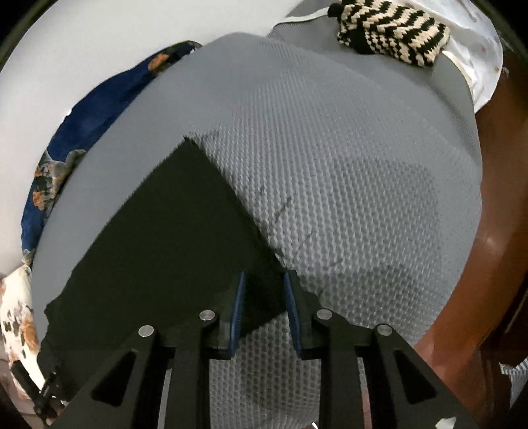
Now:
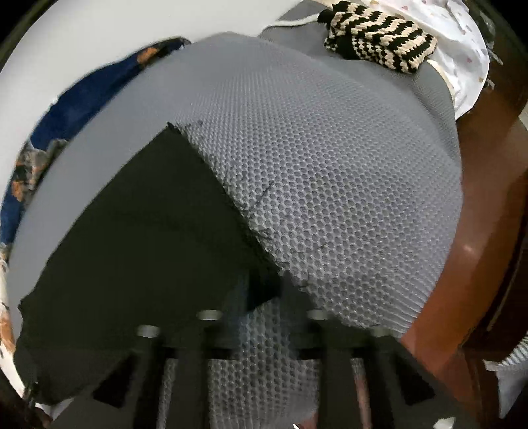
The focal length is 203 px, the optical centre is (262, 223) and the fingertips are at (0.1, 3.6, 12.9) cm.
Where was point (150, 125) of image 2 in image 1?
[167, 138]
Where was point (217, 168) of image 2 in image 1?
[236, 183]
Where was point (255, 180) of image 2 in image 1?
[274, 195]
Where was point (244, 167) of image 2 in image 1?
[262, 182]
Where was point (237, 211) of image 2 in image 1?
[255, 227]
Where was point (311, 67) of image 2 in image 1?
[324, 66]
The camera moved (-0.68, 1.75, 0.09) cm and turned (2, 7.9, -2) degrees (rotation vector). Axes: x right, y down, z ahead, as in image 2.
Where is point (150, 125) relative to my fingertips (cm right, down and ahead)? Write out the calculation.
Match in image 1: (167, 138)
Lens distortion: too large to triangulate
Depth by eye ~ 21.5 cm
Right of the camera ~ -14.8 cm
Down from the camera ~ -13.0 cm
From the fingertips = (right, down, depth) - fingertips = (-14.8, -13.0, 21.5) - (0.1, 3.6, 12.9) = (-14.9, -16.6, 8.6) cm
Between the fingers? no
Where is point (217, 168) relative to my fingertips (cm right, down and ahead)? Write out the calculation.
Match in image 1: (236, 183)
Lens distortion: too large to triangulate
Depth by eye ~ 16.5 cm
Right of the camera ~ -3.8 cm
Down from the camera ~ -4.7 cm
From the fingertips = (right, down, depth) - fingertips = (-3.8, -4.7, 16.5) - (0.1, 3.6, 12.9) = (-3.9, -8.3, 3.6) cm
Between the fingers? no
